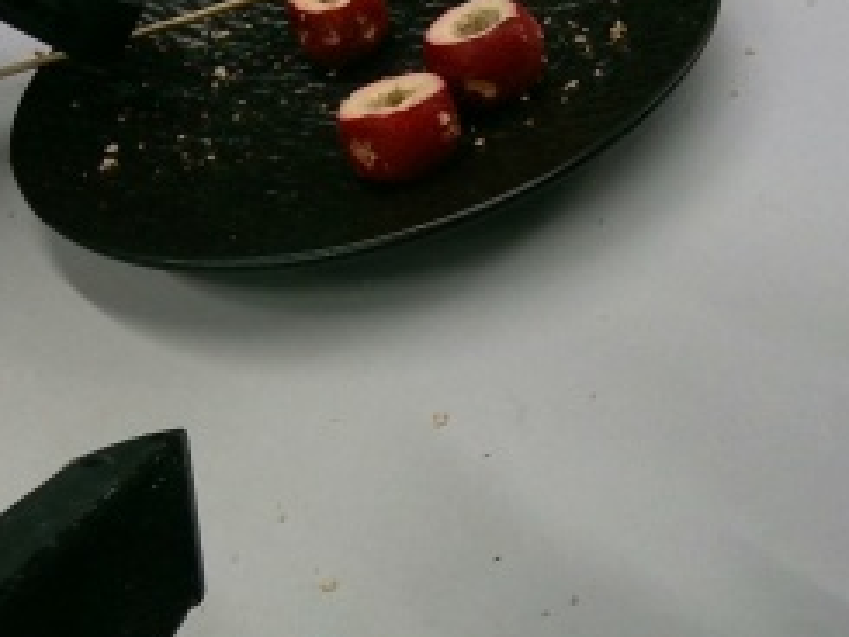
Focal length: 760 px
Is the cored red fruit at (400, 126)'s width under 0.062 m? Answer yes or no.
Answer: Yes
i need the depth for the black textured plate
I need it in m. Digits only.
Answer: 0.209
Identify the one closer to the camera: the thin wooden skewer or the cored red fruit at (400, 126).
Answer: cored red fruit
